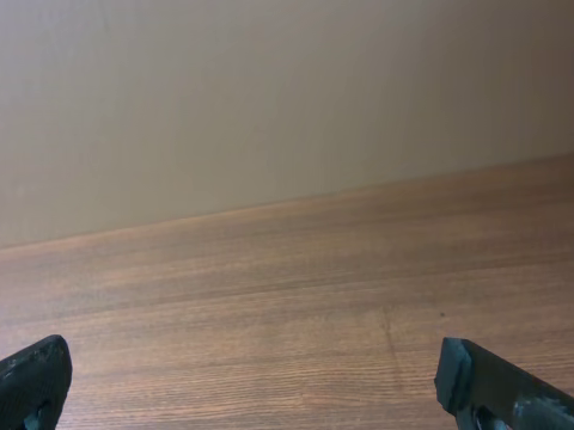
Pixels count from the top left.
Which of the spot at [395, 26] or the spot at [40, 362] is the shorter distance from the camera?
the spot at [40, 362]

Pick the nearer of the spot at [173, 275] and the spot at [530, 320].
the spot at [530, 320]

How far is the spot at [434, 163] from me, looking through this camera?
about 611 mm

